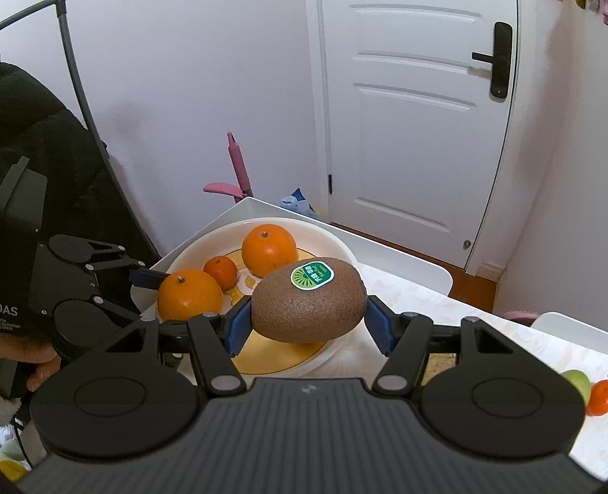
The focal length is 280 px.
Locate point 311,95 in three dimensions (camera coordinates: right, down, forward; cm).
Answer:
(1.6, -62.8, 115.4)

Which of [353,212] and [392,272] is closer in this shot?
[392,272]

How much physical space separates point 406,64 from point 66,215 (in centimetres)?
112.0

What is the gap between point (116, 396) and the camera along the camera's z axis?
44 millimetres

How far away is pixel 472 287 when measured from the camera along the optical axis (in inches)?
46.29

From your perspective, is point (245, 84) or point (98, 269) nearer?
point (98, 269)

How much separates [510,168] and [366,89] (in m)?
0.65

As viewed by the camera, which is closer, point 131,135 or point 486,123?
point 131,135

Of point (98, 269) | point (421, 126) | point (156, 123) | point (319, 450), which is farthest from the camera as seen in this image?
point (421, 126)

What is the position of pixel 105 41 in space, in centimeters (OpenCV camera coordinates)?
(-47.9, -46.4, 41.5)

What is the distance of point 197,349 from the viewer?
7.2 cm

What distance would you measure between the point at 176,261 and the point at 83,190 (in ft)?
1.11

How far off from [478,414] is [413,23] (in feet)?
3.67

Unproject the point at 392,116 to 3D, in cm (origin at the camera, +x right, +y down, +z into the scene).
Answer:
(34.4, -48.3, 103.4)

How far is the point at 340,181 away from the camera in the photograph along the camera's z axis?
1397 millimetres

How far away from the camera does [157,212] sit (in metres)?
0.75

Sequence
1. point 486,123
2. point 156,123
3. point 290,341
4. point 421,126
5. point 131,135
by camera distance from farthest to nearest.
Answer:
point 421,126, point 486,123, point 156,123, point 131,135, point 290,341

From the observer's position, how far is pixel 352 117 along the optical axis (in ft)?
3.75

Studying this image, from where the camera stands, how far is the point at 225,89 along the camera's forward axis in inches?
31.10

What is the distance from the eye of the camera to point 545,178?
2.437ft

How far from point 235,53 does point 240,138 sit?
303 millimetres

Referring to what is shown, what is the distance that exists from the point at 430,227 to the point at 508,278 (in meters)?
0.44

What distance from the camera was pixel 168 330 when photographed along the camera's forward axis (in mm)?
85
